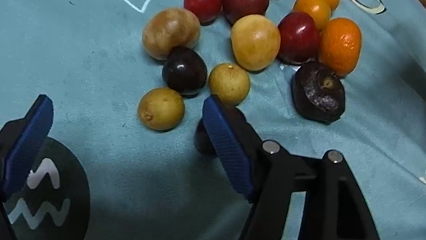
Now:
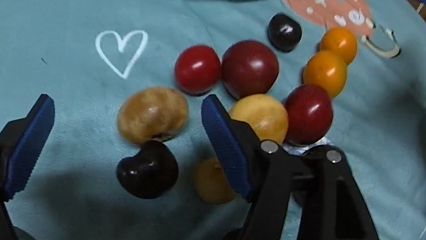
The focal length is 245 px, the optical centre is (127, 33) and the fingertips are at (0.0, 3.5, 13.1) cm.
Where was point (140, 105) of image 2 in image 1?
[165, 19]
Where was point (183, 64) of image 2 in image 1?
out of view
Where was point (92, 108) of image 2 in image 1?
[116, 34]
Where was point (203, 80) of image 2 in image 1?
[207, 9]
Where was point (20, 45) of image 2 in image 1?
out of view
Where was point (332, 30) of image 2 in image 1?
out of view
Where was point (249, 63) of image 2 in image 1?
out of view
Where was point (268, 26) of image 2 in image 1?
out of view
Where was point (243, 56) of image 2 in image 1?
out of view
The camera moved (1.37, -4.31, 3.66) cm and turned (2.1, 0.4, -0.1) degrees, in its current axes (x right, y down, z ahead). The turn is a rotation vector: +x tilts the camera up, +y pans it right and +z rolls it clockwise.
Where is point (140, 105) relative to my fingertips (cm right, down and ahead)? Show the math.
Same point in image 1: (165, 19)
Lens distortion: small
Corrected for the turn = (165, 19) rotated by (-2.1, -0.4, 0.1) degrees = (163, 28)
Parallax in y = 28 - 105 = -77 px
Pixels from centre = 28 - 33 = -5 px
Depth = (focal length * move down - pixels from centre * move ahead) / parallax = (245 * (-4.31) - (-5) * 3.66) / (-77) = (-1055.95 - (-18.3)) / (-77) = -1037.65 / (-77) = 13.5 cm
Right of the camera ~ 0.8 cm
Down from the camera ~ 4.1 cm
From the fingertips = (right, down, depth) - fingertips = (0.8, 4.1, 13.5) - (0.0, 3.5, 13.1) = (0.8, 0.6, 0.4) cm
Would the fingertips close on that exact spot? yes
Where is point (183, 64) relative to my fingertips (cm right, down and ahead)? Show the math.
Same point in image 1: out of view, so can't triangulate
Estimated depth ~ 15.4 cm
Right of the camera ~ 3.6 cm
Down from the camera ~ 2.1 cm
From the fingertips = (right, down, depth) - fingertips = (3.6, 2.1, 15.4) - (0.0, 3.5, 13.1) = (3.6, -1.4, 2.3) cm
Would the fingertips close on that exact spot? no
